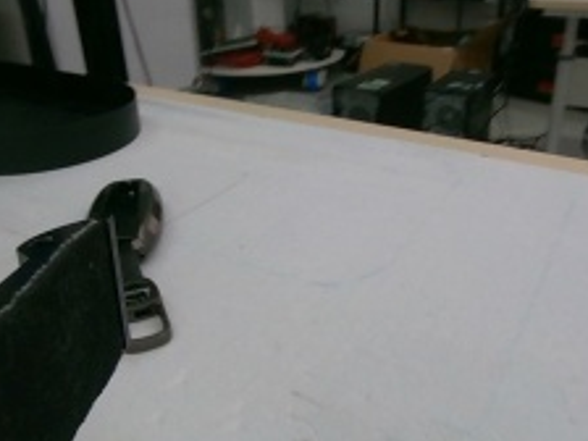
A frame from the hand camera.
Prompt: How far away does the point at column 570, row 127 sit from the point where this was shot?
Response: Maybe 1.930 metres.

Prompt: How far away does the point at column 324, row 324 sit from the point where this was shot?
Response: Maybe 0.245 metres.

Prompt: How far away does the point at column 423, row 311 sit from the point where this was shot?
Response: Maybe 0.248 metres.

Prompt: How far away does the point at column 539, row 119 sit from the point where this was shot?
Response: Maybe 2.557 metres.

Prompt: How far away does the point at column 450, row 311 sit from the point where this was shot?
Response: Maybe 0.247 metres.

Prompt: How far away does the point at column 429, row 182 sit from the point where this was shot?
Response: Maybe 0.370 metres.

